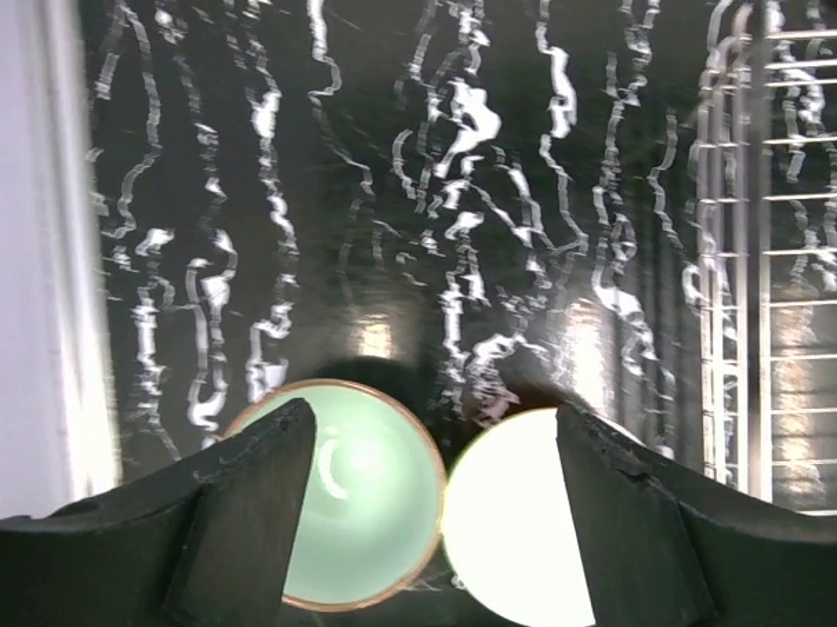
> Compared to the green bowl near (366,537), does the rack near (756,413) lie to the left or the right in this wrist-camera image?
right
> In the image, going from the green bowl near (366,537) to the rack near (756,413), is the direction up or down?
up
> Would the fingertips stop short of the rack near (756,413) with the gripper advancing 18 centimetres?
no
